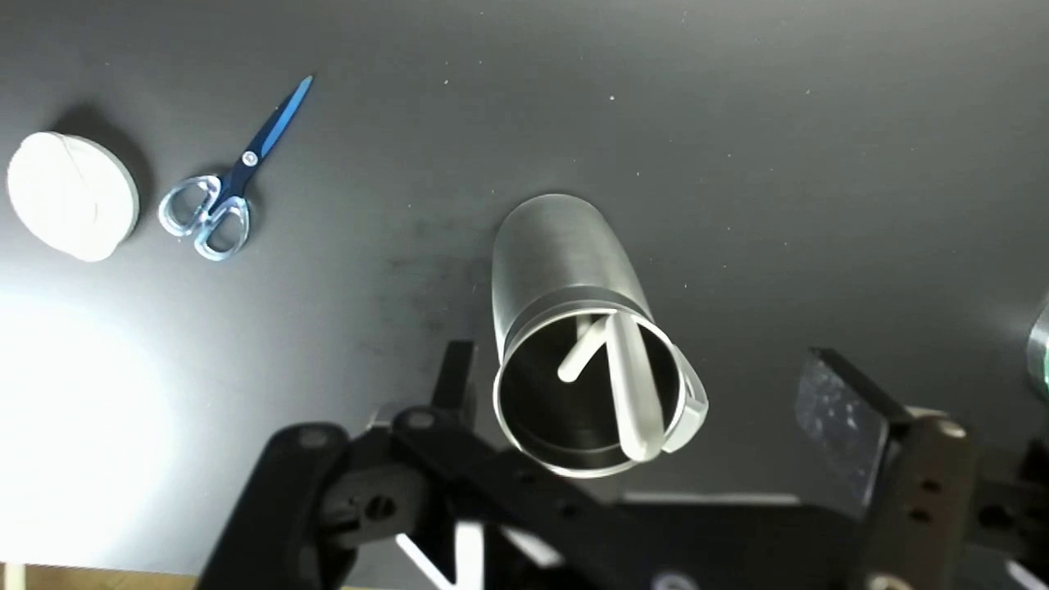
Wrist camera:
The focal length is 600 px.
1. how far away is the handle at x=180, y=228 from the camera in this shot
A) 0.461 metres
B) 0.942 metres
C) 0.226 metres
A) 0.461 metres
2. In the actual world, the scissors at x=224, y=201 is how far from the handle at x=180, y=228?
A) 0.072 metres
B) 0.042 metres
B) 0.042 metres
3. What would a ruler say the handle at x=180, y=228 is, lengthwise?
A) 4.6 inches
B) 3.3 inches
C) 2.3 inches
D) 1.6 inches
C) 2.3 inches
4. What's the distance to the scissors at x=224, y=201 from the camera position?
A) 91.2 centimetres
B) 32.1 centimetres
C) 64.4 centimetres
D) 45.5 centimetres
D) 45.5 centimetres
